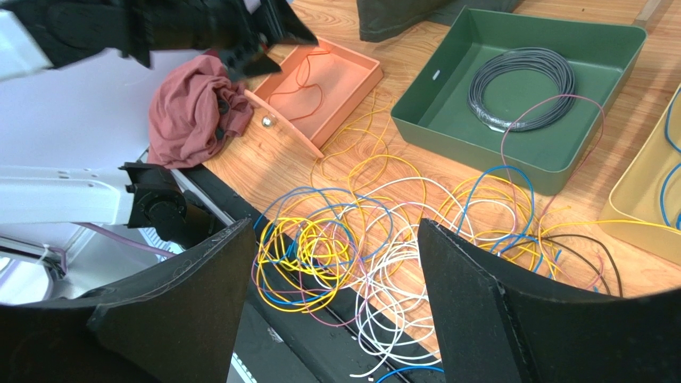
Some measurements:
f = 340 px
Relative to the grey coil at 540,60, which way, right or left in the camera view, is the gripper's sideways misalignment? Left.
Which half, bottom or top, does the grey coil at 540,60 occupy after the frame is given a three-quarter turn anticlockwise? Bottom.
